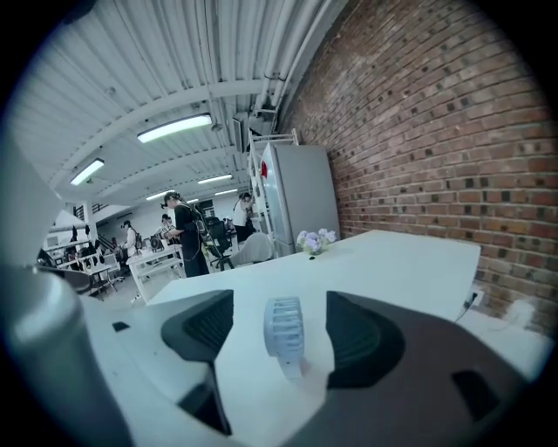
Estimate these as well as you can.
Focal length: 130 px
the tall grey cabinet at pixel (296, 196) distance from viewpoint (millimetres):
1076
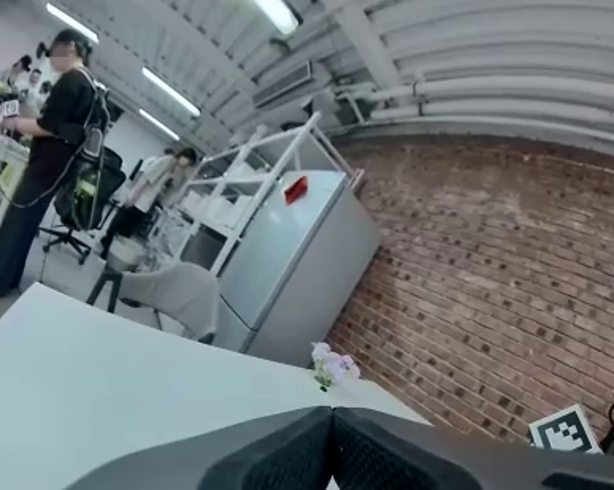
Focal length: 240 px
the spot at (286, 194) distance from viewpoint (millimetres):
1333
